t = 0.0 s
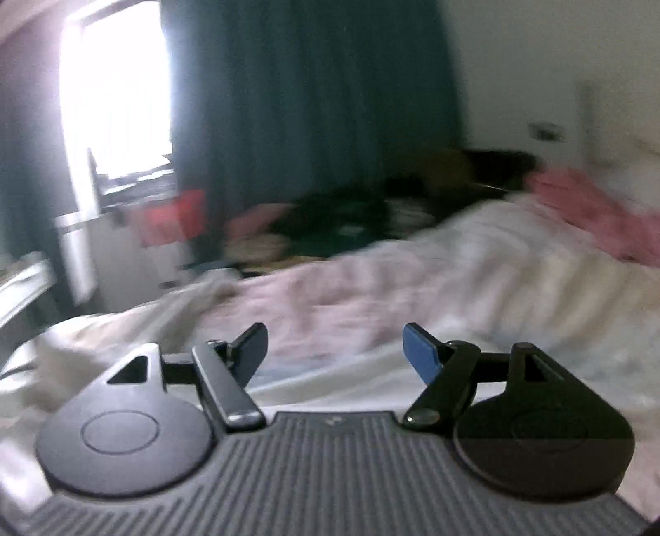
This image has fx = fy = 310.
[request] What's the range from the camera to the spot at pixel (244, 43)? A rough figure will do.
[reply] 4 feet
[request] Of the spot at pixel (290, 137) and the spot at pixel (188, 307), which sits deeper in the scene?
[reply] the spot at pixel (290, 137)
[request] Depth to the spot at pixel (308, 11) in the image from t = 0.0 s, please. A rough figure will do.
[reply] 4 feet
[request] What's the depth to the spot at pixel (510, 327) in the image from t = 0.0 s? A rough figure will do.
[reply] 1 foot
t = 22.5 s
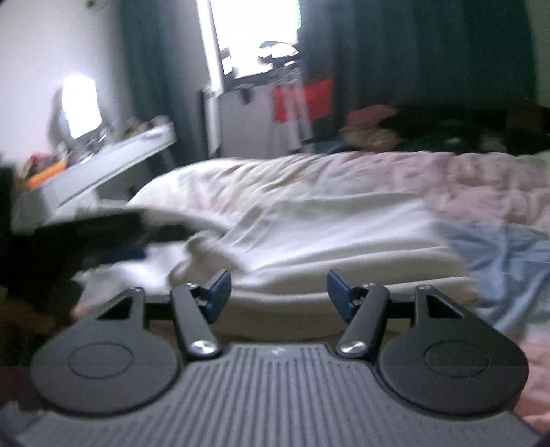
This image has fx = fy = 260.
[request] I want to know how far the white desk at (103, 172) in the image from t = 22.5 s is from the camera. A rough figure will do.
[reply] 4 feet
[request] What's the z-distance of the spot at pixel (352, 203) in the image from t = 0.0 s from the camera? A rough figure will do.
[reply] 4 feet
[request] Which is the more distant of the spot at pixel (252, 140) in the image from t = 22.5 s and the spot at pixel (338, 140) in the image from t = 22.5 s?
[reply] the spot at pixel (252, 140) in the image from t = 22.5 s
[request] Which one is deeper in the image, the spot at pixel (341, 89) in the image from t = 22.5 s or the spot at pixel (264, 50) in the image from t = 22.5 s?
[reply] the spot at pixel (341, 89) in the image from t = 22.5 s
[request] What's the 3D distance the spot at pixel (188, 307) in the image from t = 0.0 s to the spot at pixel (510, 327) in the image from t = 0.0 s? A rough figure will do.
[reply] 2 feet
